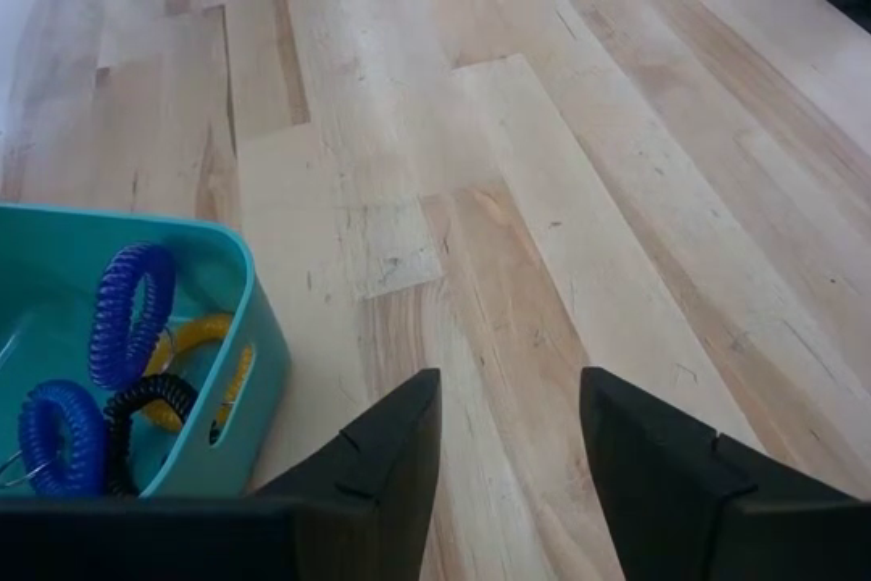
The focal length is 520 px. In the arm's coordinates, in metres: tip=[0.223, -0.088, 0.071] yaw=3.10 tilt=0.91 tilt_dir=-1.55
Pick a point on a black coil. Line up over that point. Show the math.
Black coil: at (165, 388)
Spot straight below the gripper: (514, 481)
Offset right in the image: about -0.122 m
Offset up in the image: about 0.028 m
Image right, in the arm's axes = (cos(yaw), sin(yaw)) = (cos(3.10), sin(3.10)) = (-0.999, 0.042)
Image up, in the arm's axes = (-sin(yaw), cos(yaw)) = (-0.042, -0.999)
Move = offset right * image right + offset up * image up = -0.122 * (-0.999, 0.042) + 0.028 * (-0.042, -0.999) = (0.121, -0.033) m
Target = tip + move = (0.223, -0.088) + (0.121, -0.033) = (0.344, -0.121) m
Length of the move = sqrt(0.121^2 + (-0.033)^2) = 0.125 m
Lined up before moving (within 0.02 m)? 0.125 >= 0.02, so no
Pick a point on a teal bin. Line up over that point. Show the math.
Teal bin: at (29, 252)
Spot straight below the gripper: (514, 481)
Offset right in the image: about -0.191 m
Offset up in the image: about 0.083 m
Image right, in the arm's axes = (cos(yaw), sin(yaw)) = (cos(3.10), sin(3.10)) = (-0.999, 0.042)
Image up, in the arm's axes = (-sin(yaw), cos(yaw)) = (-0.042, -0.999)
Move = offset right * image right + offset up * image up = -0.191 * (-0.999, 0.042) + 0.083 * (-0.042, -0.999) = (0.187, -0.091) m
Target = tip + move = (0.223, -0.088) + (0.187, -0.091) = (0.410, -0.179) m
Length of the move = sqrt(0.187^2 + (-0.091)^2) = 0.208 m
Lined up before moving (within 0.02 m)? 0.208 >= 0.02, so no
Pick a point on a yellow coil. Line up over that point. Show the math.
Yellow coil: at (205, 330)
Spot straight below the gripper: (514, 481)
Offset right in the image: about -0.124 m
Offset up in the image: about 0.060 m
Image right, in the arm's axes = (cos(yaw), sin(yaw)) = (cos(3.10), sin(3.10)) = (-0.999, 0.042)
Image up, in the arm's axes = (-sin(yaw), cos(yaw)) = (-0.042, -0.999)
Move = offset right * image right + offset up * image up = -0.124 * (-0.999, 0.042) + 0.060 * (-0.042, -0.999) = (0.121, -0.065) m
Target = tip + move = (0.223, -0.088) + (0.121, -0.065) = (0.344, -0.153) m
Length of the move = sqrt(0.121^2 + (-0.065)^2) = 0.137 m
Lined up before moving (within 0.02 m)? 0.137 >= 0.02, so no
